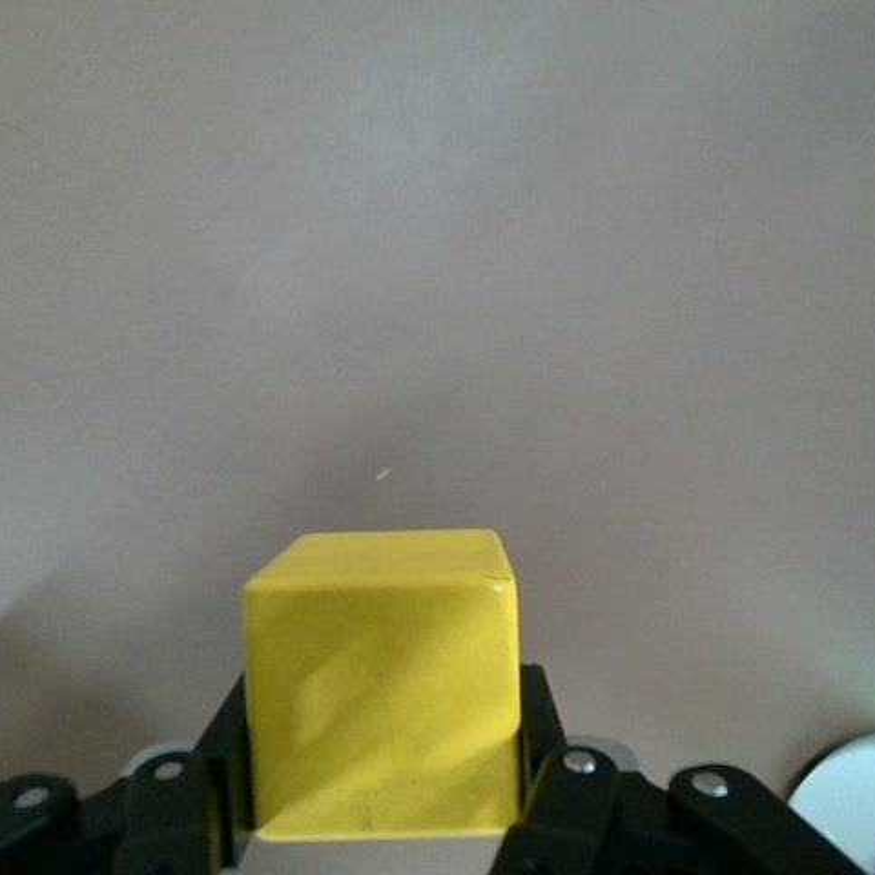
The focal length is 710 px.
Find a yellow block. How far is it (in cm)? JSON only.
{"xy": [381, 633], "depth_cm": 12.9}
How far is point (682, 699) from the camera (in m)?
0.578
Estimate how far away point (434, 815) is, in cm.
12.8
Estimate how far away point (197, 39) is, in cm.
42.4
